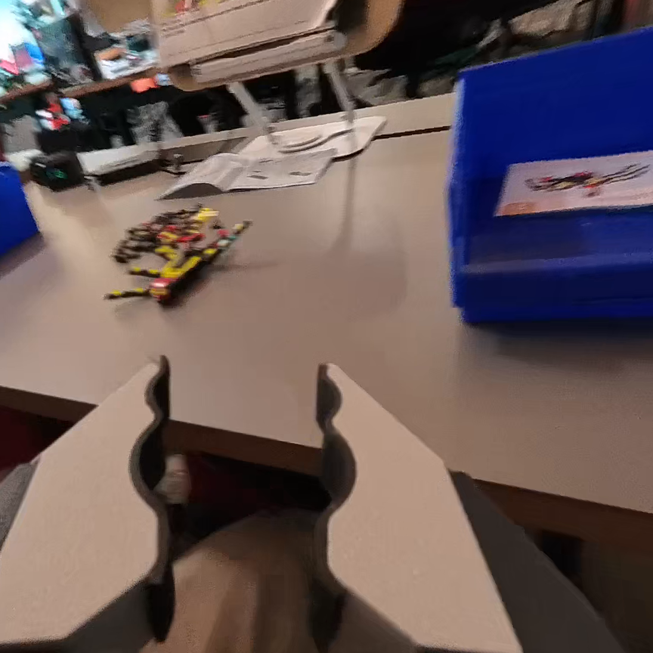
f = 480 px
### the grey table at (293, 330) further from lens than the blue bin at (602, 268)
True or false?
True

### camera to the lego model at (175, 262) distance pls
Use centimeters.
I'd estimate 50.2 centimeters.

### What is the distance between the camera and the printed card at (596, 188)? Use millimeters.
About 498 millimeters from the camera.

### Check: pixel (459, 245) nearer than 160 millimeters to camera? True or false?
False

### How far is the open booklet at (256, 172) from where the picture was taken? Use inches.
Around 29.5 inches.

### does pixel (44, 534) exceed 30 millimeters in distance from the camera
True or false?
True

